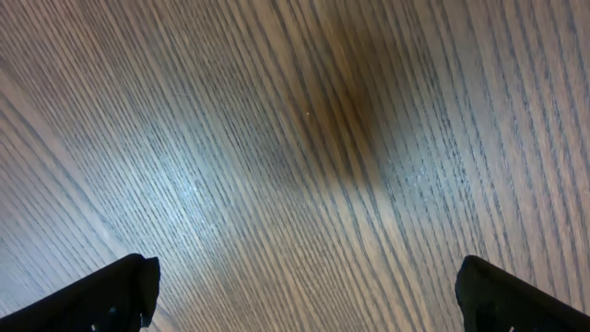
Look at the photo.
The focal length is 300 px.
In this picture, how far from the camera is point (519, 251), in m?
0.165
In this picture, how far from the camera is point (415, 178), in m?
0.158
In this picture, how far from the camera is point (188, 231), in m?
0.182
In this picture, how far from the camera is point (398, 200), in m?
0.162
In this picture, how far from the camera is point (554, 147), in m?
0.146
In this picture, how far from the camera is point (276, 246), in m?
0.179
